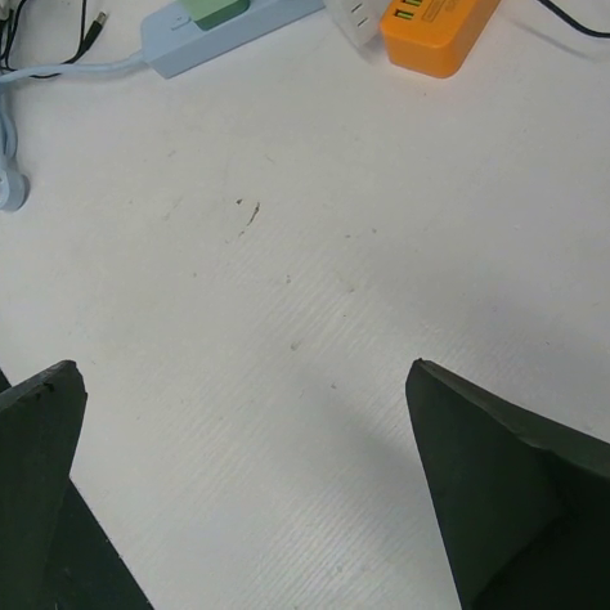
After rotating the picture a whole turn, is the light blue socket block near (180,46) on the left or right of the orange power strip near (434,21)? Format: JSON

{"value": "left"}

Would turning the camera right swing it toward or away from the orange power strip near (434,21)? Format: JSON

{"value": "toward"}

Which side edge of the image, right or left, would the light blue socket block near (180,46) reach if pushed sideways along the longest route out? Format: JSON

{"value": "right"}

